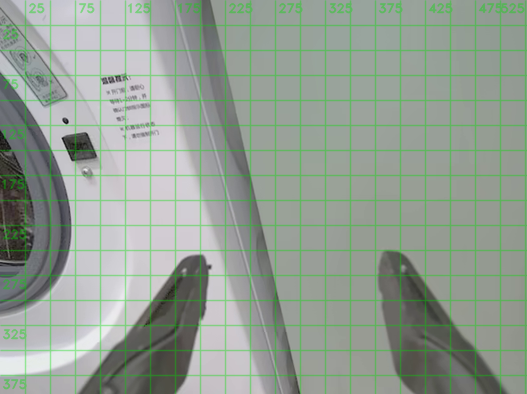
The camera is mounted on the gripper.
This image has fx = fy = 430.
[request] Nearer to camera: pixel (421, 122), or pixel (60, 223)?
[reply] pixel (421, 122)
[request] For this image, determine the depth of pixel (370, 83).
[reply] approximately 28.5 cm
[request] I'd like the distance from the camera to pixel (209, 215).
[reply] approximately 35.2 cm
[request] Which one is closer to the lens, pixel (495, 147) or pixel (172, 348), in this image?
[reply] pixel (172, 348)
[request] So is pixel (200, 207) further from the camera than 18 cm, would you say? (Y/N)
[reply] Y
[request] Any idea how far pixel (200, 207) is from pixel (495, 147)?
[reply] approximately 23.1 cm
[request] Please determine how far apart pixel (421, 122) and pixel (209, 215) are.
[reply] approximately 18.2 cm
